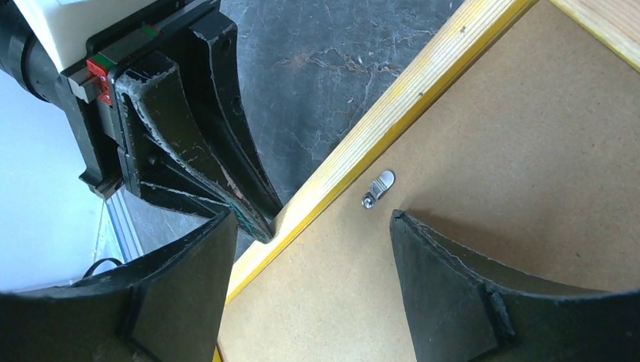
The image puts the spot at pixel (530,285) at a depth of 2.7 in.
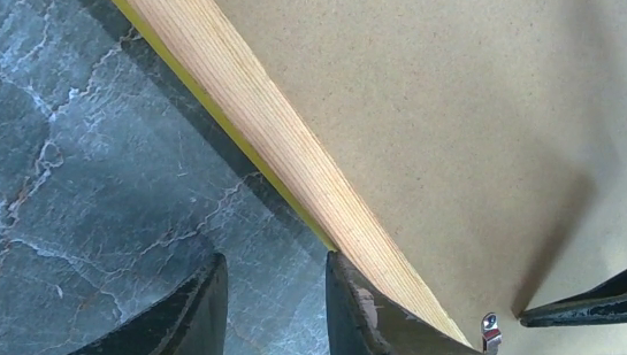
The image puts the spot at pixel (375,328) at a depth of 3.5 in.
